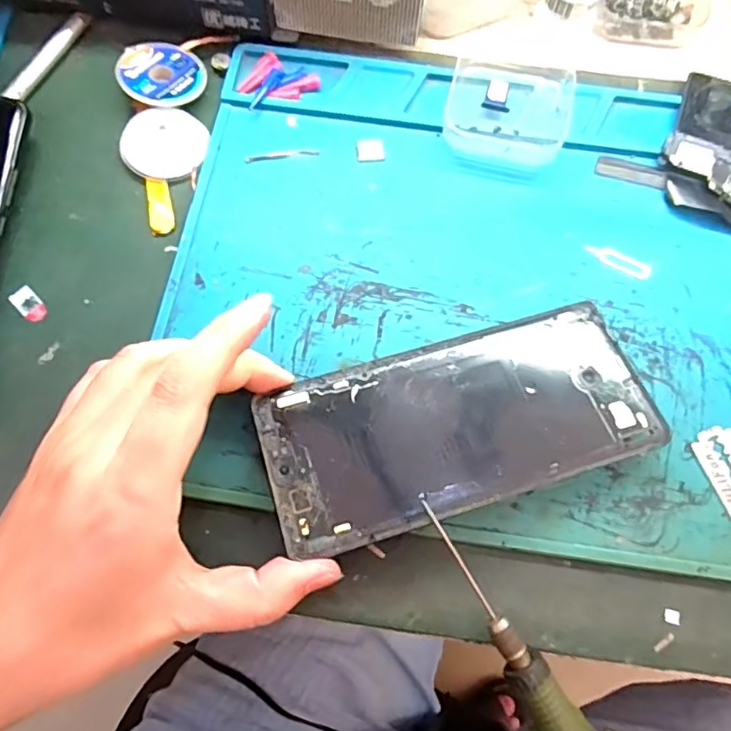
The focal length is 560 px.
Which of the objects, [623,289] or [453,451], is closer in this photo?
[453,451]

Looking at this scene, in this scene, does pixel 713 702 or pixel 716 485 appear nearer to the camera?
pixel 716 485

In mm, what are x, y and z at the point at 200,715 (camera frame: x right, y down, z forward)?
(-118, 251, 399)

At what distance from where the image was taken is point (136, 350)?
21.8 cm

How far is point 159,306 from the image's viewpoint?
0.267 metres

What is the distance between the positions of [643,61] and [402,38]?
0.461 feet

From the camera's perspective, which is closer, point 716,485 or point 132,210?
point 716,485

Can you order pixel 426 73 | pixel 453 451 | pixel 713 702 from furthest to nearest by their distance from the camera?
pixel 713 702 > pixel 426 73 > pixel 453 451

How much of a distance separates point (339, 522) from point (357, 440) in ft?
0.111

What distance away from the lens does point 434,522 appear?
21.5cm

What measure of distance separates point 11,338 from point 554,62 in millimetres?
327

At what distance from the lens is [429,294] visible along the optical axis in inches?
10.59

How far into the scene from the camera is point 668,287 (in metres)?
0.271

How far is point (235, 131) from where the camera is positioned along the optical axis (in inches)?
11.68

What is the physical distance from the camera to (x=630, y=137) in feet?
0.970

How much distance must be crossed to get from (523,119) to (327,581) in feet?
0.821

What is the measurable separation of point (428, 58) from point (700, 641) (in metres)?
0.319

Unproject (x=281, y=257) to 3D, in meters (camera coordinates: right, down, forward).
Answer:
(-0.041, -0.053, 0.275)

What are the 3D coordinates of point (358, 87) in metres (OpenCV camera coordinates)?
(-0.004, -0.152, 0.304)

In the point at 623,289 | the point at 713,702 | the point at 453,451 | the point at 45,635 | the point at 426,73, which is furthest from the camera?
the point at 713,702

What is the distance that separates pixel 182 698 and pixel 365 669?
0.467 feet

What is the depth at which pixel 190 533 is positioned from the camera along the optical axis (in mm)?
232

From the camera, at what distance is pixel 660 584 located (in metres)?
0.229
